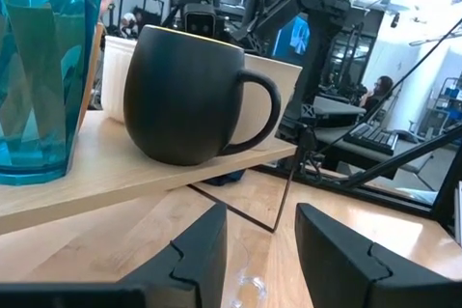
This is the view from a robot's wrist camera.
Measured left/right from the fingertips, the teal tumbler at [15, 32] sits 12.6 centimetres to the left.
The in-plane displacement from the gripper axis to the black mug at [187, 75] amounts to 4.5 centimetres to the left and 3.9 centimetres up.
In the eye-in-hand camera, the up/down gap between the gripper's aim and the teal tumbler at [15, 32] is 6.6 centimetres up.
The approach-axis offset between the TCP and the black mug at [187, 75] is 14.6 centimetres.
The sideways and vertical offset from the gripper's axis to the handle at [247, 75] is 0.1 centimetres to the right and 3.7 centimetres up.
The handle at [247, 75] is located 17.5 centimetres from the end effector's fingertips.
